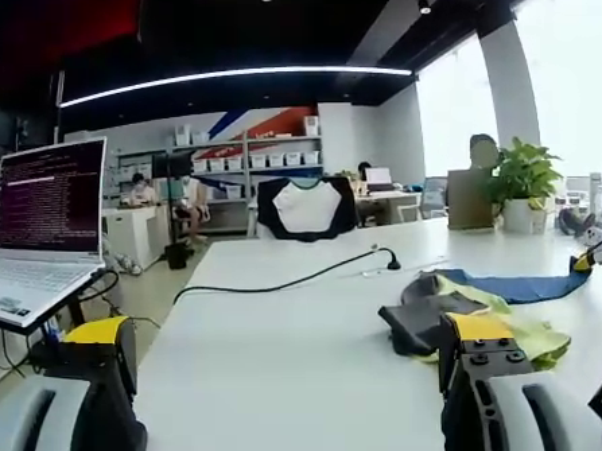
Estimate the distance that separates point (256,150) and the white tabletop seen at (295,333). 5.00m
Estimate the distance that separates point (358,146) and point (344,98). 1.03m
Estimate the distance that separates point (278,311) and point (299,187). 0.90m
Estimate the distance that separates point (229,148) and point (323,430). 5.30m
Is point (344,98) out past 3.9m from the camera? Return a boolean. true
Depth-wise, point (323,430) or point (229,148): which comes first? point (323,430)
